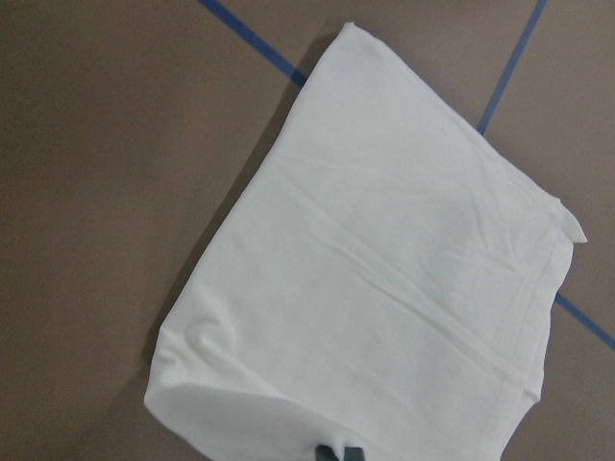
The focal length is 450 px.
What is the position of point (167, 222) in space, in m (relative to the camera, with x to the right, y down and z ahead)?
(-0.097, -0.007, 0.309)

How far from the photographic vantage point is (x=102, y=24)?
298 mm

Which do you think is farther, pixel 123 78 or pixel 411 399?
pixel 411 399

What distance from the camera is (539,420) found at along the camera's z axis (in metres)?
0.44

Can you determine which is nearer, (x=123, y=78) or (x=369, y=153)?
(x=123, y=78)

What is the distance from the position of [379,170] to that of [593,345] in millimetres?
317

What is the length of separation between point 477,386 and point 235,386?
23.3 cm

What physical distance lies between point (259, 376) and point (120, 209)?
14.7 cm

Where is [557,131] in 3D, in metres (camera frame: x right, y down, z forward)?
(0.264, -0.108, 0.471)

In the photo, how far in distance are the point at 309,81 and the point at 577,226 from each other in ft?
1.08

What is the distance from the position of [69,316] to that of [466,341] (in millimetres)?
320

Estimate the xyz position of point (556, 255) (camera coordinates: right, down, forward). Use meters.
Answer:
(0.255, 0.023, 0.458)

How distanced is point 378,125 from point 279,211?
4.60 inches

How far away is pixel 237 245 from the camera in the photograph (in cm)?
32.0

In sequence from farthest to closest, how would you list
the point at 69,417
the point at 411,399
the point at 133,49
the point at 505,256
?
the point at 505,256, the point at 411,399, the point at 133,49, the point at 69,417

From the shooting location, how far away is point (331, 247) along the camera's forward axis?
1.165 ft

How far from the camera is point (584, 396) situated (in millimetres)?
469

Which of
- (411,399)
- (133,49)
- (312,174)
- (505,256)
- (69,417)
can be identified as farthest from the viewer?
(505,256)

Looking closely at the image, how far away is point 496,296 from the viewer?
16.61 inches

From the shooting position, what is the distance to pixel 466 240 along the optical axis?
0.41m

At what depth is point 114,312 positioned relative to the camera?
0.966ft

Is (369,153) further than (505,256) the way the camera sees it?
No

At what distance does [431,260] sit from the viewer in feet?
1.29
